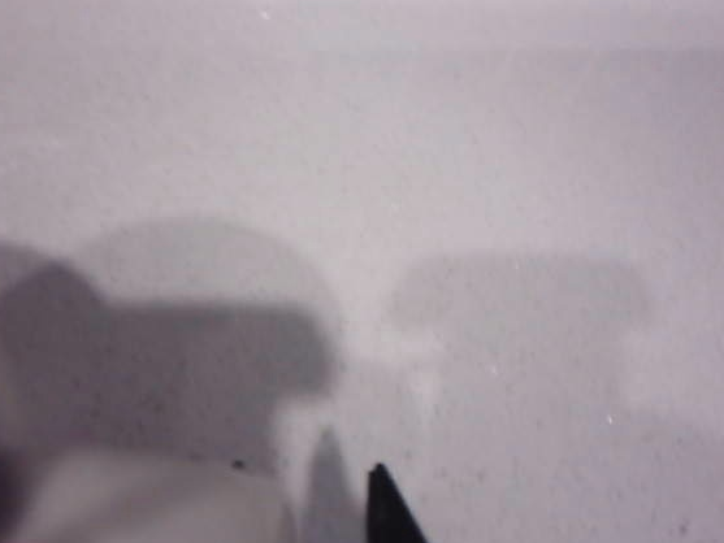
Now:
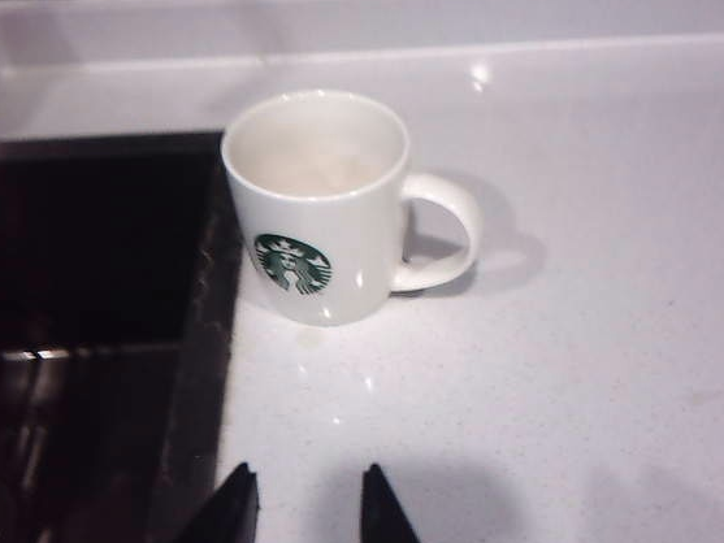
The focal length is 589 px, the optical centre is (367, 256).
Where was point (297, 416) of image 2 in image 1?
out of view
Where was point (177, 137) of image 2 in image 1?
out of view
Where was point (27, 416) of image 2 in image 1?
out of view
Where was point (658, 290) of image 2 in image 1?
[658, 505]
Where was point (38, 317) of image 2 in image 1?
out of view
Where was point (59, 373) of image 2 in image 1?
out of view
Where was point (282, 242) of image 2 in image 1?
out of view
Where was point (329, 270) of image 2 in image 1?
out of view
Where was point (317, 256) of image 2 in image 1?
out of view
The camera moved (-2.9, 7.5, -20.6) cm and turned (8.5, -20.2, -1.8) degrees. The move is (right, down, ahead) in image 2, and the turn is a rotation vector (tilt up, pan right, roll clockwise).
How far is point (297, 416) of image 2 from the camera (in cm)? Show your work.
Same point in image 1: out of view, so can't triangulate
Depth by eye ≈ 27.3 cm
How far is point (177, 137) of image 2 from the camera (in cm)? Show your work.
Same point in image 1: out of view, so can't triangulate
Depth by eye ≈ 42.7 cm
